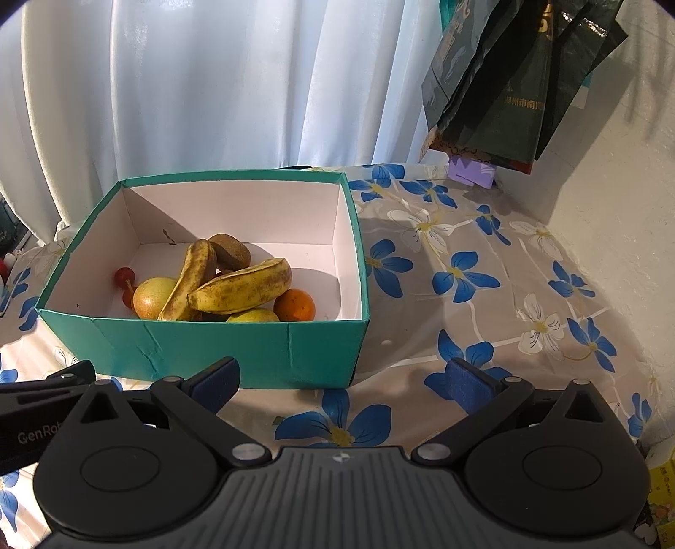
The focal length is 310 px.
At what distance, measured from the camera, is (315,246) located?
0.412 metres

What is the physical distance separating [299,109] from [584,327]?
596 millimetres

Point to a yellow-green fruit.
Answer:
[253,316]

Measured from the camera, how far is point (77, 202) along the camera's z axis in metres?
0.392

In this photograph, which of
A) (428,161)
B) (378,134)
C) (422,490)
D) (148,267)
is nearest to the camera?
(422,490)

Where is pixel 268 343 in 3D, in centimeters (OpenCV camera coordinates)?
(-5.0, 4.1, 21.5)

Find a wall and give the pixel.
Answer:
[624,190]

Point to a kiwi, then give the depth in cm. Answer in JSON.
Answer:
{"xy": [230, 251], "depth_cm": 33.7}

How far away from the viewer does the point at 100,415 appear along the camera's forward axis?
0.063 m

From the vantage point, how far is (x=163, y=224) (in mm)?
364

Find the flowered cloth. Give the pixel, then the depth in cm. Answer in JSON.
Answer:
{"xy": [485, 274], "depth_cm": 40.1}

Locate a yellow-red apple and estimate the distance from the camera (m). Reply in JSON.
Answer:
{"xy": [152, 295], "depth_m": 0.263}

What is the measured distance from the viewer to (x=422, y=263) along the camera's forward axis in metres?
0.415

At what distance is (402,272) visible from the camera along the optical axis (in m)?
0.398

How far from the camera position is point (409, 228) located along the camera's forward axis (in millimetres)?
467

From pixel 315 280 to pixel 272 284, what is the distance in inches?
4.13

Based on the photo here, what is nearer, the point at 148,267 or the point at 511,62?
the point at 511,62

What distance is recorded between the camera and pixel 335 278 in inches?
14.87

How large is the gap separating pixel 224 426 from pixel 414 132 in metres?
0.674

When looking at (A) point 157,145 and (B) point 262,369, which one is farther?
(A) point 157,145

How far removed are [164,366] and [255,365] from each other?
0.274ft

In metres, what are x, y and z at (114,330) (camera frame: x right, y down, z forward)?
(-0.169, 0.034, 0.189)
